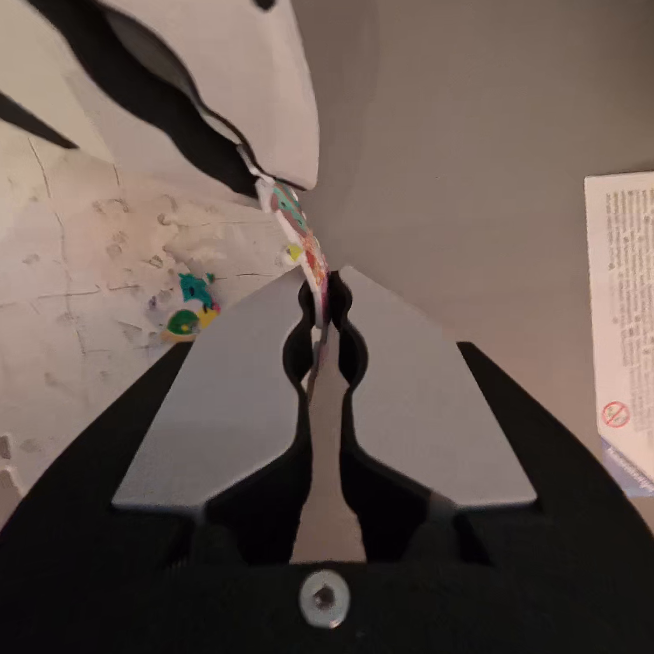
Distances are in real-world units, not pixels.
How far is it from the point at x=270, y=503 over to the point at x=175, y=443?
1.9 cm

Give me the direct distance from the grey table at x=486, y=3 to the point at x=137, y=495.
23.8 cm

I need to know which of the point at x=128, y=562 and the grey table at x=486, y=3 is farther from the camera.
The grey table at x=486, y=3

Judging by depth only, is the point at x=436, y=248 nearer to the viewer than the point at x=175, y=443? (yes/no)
No

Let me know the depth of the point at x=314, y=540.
20.9 cm

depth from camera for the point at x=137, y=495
6.8 cm

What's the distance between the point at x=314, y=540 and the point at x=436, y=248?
14.7 cm

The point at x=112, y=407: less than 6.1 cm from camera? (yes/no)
No

